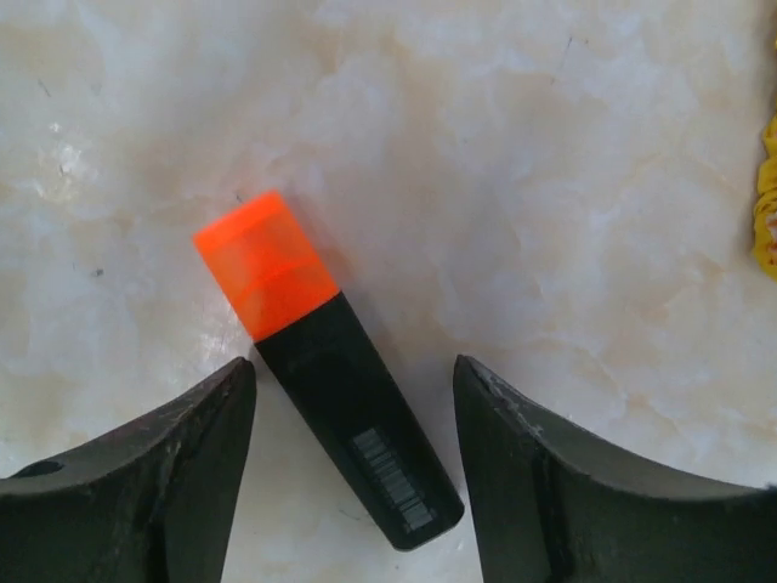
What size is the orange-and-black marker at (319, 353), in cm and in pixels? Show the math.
Actual span ≈ 10.4 cm
Endpoints: (233, 212), (433, 537)
Span in pixels = √((433 − 233)² + (537 − 212)²) = 382 px
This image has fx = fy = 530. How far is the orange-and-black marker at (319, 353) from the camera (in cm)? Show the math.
Depth = focal length × actual span / span in pixels = 530 × 10.4 / 382 = 14.4 cm
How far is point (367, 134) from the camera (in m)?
0.145
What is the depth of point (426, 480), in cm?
14.4
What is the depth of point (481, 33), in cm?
14.2
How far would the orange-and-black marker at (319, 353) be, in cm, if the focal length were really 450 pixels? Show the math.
Depth = focal length × actual span / span in pixels = 450 × 10.4 / 382 = 12.3 cm
